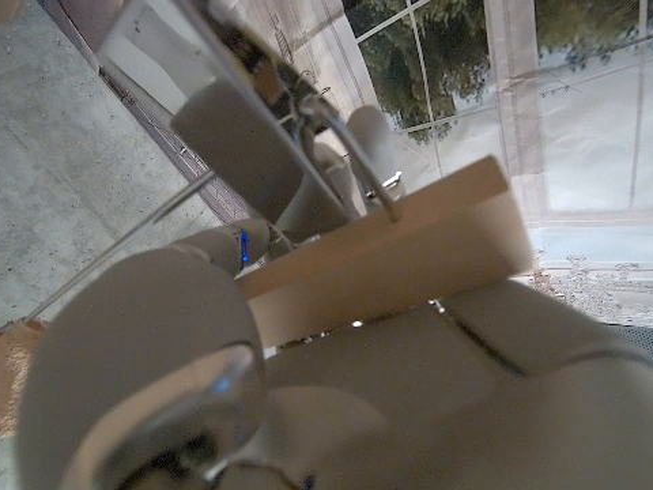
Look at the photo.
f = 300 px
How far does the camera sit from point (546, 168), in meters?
about 0.393 m
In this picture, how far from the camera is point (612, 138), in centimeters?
about 35.1 cm
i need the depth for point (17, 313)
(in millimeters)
about 555 mm
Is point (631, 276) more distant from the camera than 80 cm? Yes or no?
no
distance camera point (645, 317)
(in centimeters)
about 54.1 cm
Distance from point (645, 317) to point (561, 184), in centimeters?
about 32.6 cm
